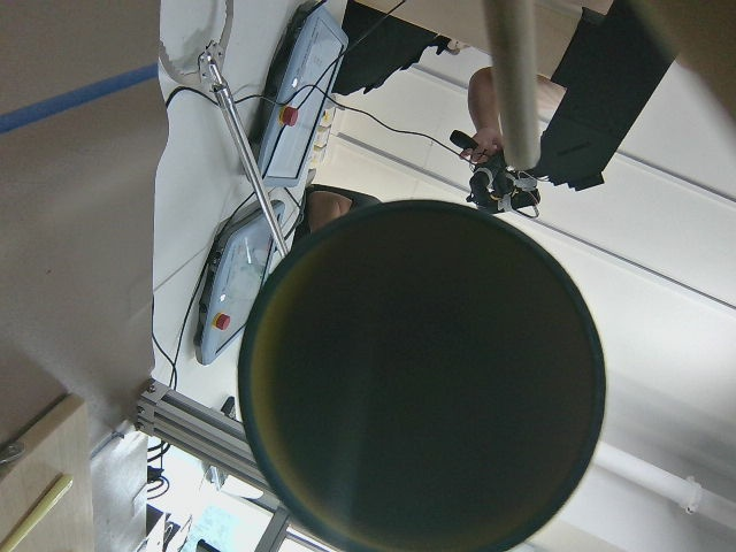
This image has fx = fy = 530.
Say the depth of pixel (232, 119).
69.3 cm.
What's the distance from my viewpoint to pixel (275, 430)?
17.8 cm.
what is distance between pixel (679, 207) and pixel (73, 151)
236.1 cm.
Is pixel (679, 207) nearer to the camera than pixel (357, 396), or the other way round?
Pixel (357, 396).
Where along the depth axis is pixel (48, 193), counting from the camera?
34.5 cm.
